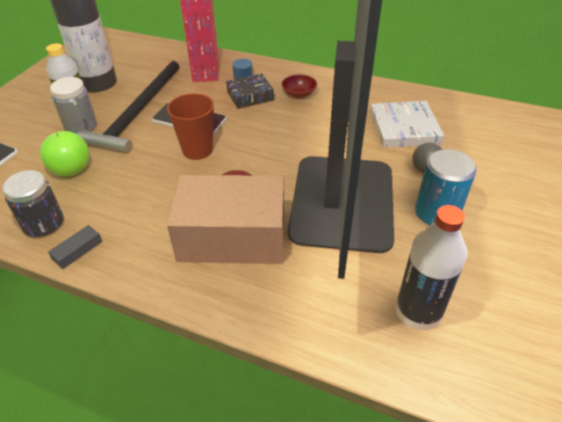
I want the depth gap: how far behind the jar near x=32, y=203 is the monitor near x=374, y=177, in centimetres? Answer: ~13.5 centimeters
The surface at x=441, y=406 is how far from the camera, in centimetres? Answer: ~60.5 centimeters
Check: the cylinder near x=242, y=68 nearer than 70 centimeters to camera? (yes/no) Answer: no
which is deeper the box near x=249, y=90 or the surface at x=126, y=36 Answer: the surface at x=126, y=36
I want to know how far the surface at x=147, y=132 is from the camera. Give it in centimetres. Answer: ~100.8 centimeters
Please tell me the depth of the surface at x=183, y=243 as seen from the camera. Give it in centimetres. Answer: ~73.4 centimeters
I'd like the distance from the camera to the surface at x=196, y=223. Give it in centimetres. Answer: ~70.9 centimeters
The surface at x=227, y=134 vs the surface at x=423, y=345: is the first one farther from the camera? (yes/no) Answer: yes
